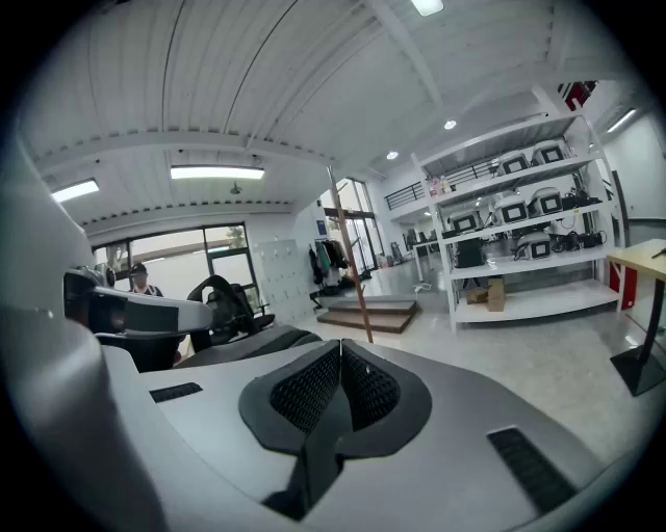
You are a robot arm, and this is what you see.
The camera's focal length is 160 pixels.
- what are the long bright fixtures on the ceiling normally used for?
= they're used to light up the room.
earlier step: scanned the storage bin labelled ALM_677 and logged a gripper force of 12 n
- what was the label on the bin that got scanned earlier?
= ALM_677
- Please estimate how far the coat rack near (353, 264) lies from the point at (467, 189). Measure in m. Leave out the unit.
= 1.26
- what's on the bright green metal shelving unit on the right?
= the shelving is white, not green; it holds boxy devices
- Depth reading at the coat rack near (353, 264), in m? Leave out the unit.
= 0.97
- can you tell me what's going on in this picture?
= it's a fisheye view from a gripper in a bright white workshop-like room, with shelves of equipment on the right, clothes hanging in the back and a person in a cap on the left.
